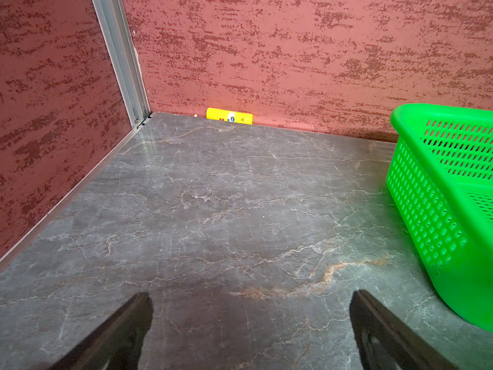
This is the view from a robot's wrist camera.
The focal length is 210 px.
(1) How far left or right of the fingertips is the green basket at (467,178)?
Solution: Right by 32.6 cm.
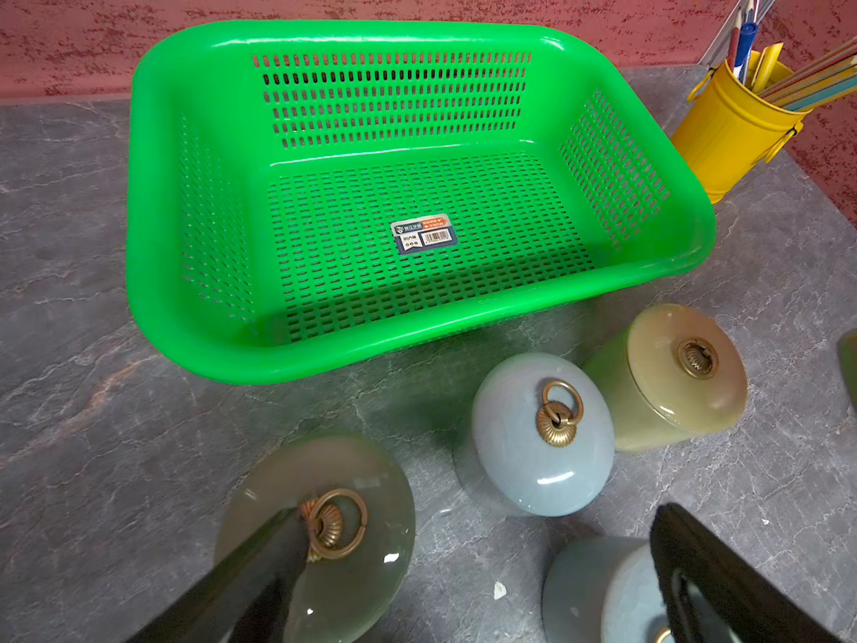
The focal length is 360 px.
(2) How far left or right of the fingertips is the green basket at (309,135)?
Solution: Left by 15.3 cm.
